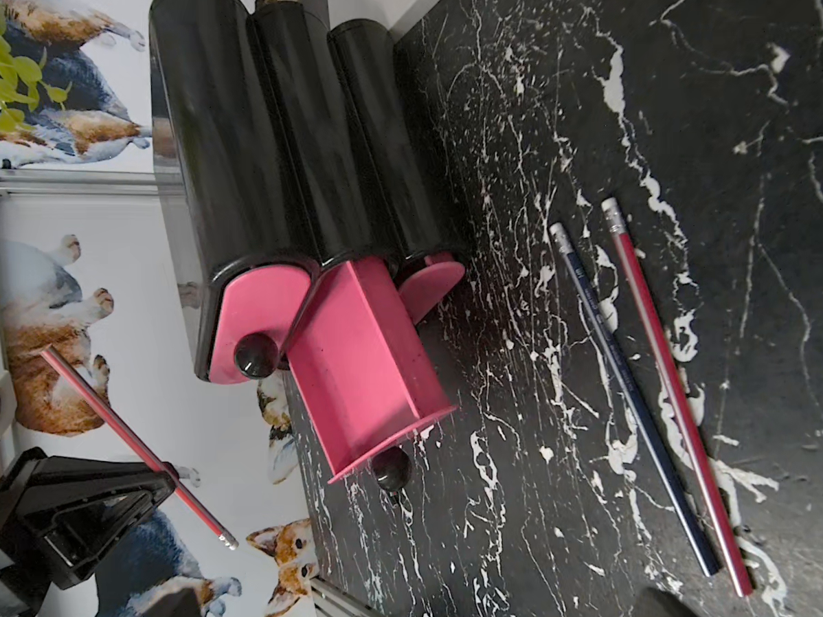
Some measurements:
How much does the wrist need to advance for the fingertips to be even with the dark blue pencil at (604, 341) in m?

0.168

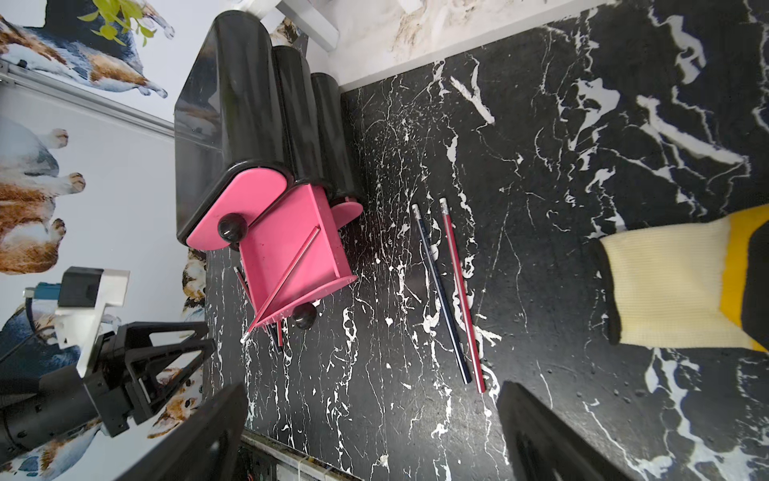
How much does the wrist need to advance for the fingertips to be even with the red pencil at (444, 206) in m?

0.224

